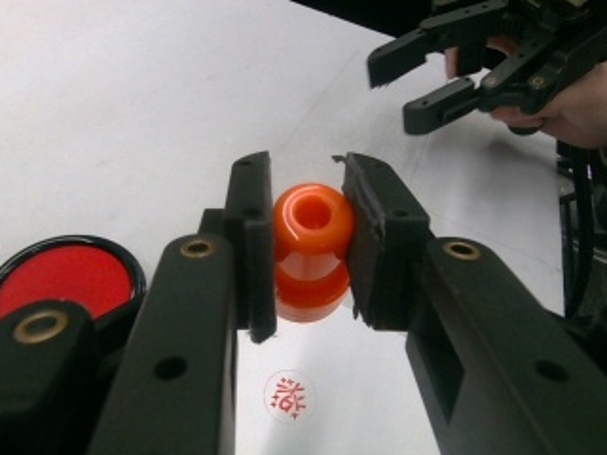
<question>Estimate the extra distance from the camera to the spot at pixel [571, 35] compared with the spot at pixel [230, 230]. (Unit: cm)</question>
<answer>15.3 cm</answer>
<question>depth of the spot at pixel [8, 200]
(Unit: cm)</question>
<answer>21.4 cm</answer>
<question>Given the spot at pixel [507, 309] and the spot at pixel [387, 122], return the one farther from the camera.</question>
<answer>the spot at pixel [387, 122]</answer>
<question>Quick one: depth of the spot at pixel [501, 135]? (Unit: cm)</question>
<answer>36.8 cm</answer>
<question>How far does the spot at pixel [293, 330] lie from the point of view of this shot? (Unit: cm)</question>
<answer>20.2 cm</answer>
